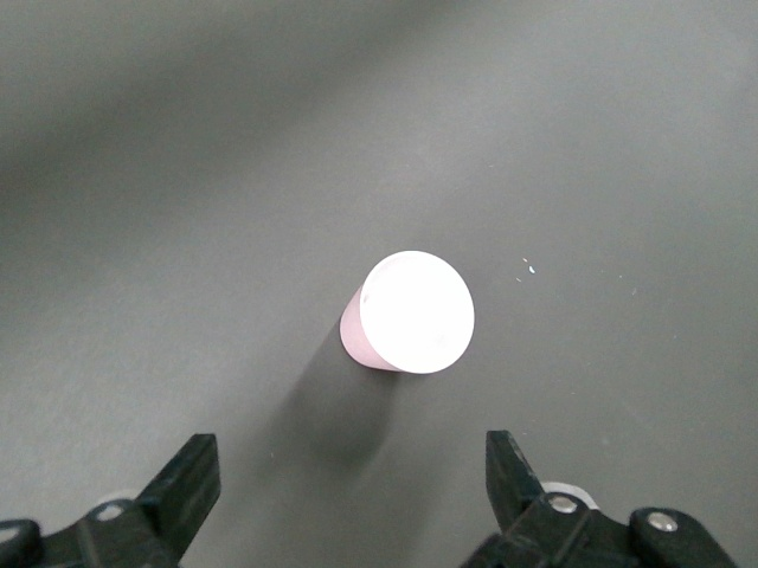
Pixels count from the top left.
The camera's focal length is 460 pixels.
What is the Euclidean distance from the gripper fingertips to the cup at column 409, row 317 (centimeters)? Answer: Around 12.8 centimeters
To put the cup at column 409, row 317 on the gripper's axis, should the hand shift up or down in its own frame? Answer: Up
